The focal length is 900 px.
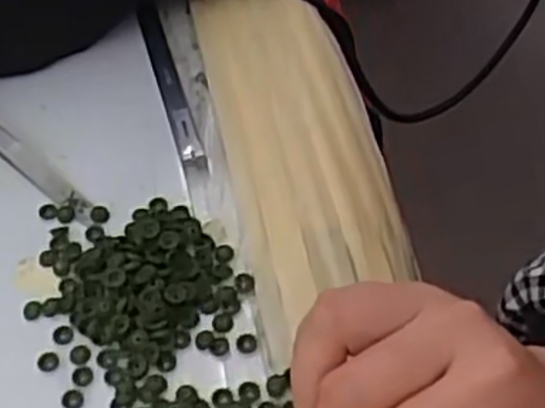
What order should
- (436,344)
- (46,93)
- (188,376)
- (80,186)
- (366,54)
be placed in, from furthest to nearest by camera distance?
(366,54)
(46,93)
(80,186)
(188,376)
(436,344)

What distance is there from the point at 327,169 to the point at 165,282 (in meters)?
0.087

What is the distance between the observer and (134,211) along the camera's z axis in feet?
1.273

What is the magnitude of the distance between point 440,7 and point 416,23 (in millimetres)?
57

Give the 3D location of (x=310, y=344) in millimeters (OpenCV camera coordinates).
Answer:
(12, 44, 283)

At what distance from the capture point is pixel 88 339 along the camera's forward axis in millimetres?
348

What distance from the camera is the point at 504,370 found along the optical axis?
10.58 inches

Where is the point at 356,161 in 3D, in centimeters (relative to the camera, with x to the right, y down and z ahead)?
(3.6, -1.9, 39.4)

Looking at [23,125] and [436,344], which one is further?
[23,125]

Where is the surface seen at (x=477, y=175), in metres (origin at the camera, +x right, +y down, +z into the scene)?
(0.405, -0.056, 1.803)

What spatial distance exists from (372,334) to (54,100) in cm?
22.5

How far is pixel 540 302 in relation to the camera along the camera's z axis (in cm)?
35.9

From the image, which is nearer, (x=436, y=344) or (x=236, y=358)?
(x=436, y=344)

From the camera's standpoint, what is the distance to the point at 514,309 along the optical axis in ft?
1.227

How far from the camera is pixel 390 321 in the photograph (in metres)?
0.289

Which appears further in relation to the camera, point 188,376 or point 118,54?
point 118,54

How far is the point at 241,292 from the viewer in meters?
0.357

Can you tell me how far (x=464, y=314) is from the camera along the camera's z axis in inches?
11.28

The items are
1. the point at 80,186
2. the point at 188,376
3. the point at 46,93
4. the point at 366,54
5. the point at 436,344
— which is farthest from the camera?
the point at 366,54

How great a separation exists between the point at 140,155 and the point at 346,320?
16.2 centimetres

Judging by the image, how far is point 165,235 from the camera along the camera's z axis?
0.365 meters

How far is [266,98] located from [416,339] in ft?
0.557

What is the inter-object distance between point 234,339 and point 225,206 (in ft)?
0.214
